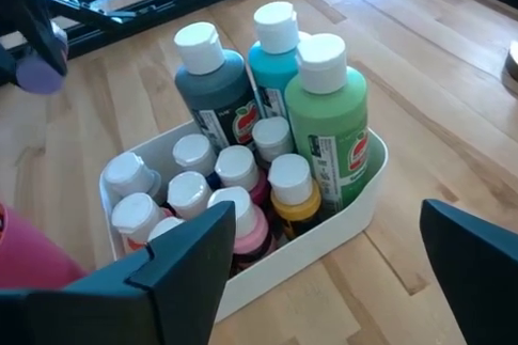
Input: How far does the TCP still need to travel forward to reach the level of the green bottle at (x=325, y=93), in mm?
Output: 100 millimetres
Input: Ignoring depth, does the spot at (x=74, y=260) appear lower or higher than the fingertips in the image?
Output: lower
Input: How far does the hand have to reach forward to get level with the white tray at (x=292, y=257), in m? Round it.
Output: 0.12 metres
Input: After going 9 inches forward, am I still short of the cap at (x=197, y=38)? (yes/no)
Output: no
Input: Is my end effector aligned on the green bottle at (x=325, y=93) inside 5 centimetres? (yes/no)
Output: yes
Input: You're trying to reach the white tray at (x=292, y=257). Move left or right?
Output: left
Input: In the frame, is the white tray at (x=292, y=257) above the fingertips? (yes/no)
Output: no
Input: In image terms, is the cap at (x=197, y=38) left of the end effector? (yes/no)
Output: yes
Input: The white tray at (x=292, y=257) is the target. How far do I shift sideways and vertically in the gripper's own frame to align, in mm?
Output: left 20 millimetres, then down 102 millimetres
